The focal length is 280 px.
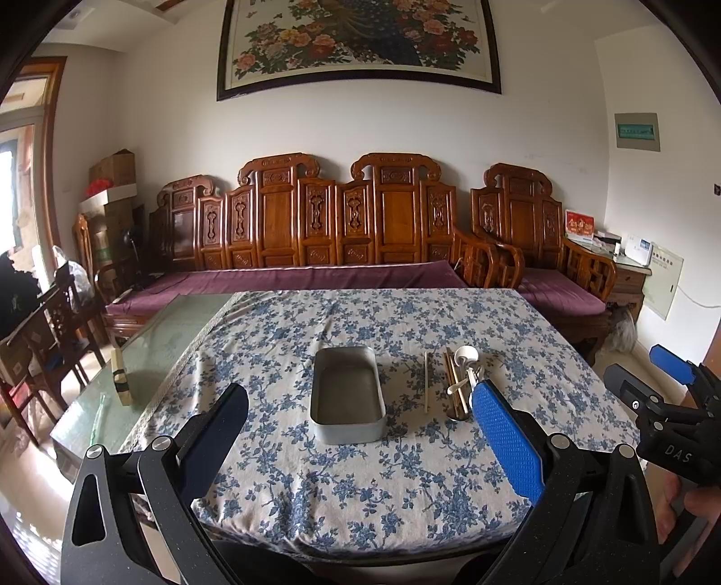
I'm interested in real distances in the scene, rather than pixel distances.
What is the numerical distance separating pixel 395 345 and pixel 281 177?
1.284 metres

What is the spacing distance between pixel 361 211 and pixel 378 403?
4.066 ft

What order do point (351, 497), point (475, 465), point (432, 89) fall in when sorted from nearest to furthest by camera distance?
point (351, 497) < point (475, 465) < point (432, 89)

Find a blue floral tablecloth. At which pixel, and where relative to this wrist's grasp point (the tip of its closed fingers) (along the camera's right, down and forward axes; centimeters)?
(361,486), offset (0.1, 22.8, 21.2)

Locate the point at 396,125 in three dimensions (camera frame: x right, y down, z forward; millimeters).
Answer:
(209, -1050, 1355)

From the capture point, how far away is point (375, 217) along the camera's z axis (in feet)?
4.941

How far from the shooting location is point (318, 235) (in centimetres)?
154.1

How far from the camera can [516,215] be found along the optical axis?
4.778 feet

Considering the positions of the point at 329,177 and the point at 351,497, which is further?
the point at 329,177

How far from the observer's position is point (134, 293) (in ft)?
4.128

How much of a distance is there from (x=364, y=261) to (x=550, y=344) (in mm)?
1127

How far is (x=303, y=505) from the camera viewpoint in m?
0.311

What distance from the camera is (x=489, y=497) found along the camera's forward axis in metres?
0.303

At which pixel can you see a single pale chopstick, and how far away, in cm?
(426, 383), 54.1 cm

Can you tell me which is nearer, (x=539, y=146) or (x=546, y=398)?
(x=546, y=398)

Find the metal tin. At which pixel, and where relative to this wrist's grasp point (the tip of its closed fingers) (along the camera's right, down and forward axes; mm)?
(347, 398), offset (-24, 142, 379)

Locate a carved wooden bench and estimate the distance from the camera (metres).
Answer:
(343, 225), 1.527 metres

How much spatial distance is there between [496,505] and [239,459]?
16.02 inches

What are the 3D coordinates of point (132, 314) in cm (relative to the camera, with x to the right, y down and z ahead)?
(-119.9, 4.2, 109.7)

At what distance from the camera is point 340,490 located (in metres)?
0.337

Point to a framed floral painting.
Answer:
[361, 45]

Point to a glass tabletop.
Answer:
[149, 347]

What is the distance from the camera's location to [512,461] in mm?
74
